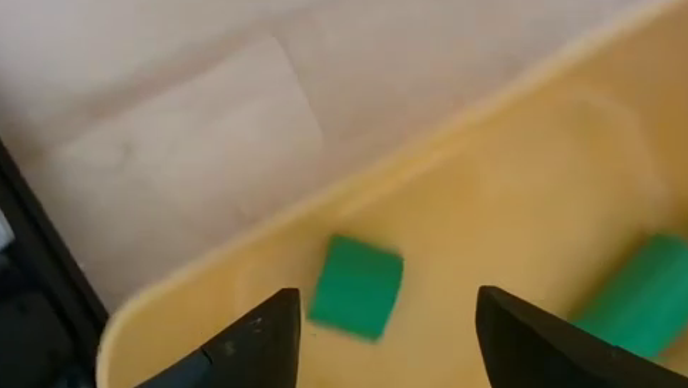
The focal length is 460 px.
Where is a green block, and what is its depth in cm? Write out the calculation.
Position in the image: (359, 281)
Edges: (343, 330), (370, 246)
Apparent span = √((370 - 343)² + (330 - 246)²) = 88 px
Real span ≈ 3.5 cm
Distance = focal length × real span / apparent span = 460 × 3.5 / 88 = 18.3 cm
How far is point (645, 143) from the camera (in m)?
0.180
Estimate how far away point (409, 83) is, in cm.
17.5
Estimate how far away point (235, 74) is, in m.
0.174
